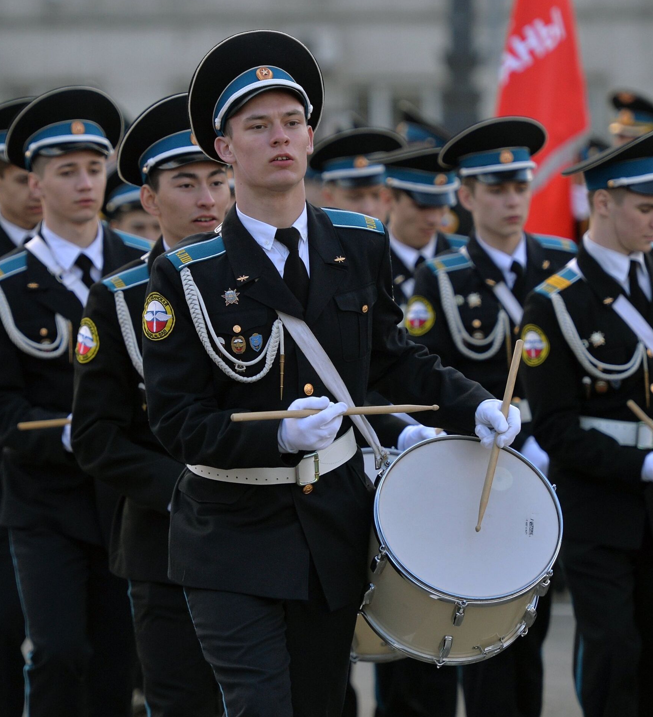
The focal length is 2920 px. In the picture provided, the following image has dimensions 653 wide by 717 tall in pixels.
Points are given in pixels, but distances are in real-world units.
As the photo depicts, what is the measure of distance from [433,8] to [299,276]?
1564 inches

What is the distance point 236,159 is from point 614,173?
333 cm

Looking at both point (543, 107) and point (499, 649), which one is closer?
point (499, 649)

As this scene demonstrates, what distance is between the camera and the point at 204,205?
32.2 ft

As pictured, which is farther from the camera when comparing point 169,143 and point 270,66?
point 169,143

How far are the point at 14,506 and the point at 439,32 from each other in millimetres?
37146

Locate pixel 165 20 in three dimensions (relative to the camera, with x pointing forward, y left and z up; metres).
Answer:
(47.53, 2.62, 5.51)

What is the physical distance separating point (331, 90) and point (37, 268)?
36918 mm

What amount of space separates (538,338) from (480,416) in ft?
9.57

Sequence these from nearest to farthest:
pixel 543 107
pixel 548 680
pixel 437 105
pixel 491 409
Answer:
pixel 491 409 < pixel 548 680 < pixel 543 107 < pixel 437 105

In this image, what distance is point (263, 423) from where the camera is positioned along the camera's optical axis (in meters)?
7.29

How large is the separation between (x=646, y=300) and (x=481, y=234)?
1.71 metres

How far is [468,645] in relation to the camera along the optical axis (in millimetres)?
7716

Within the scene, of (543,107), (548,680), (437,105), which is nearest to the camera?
(548,680)

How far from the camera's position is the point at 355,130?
621 inches

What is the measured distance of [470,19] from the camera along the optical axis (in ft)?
82.0

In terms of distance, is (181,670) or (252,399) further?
(181,670)

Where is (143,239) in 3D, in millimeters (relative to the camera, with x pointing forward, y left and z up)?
(11736, 734, 478)

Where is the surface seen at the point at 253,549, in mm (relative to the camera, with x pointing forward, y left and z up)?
(7623, 191, -498)

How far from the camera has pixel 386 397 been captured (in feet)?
29.3

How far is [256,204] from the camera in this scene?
7832 millimetres

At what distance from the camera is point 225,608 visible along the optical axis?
7581 mm

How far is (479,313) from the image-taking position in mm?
11802
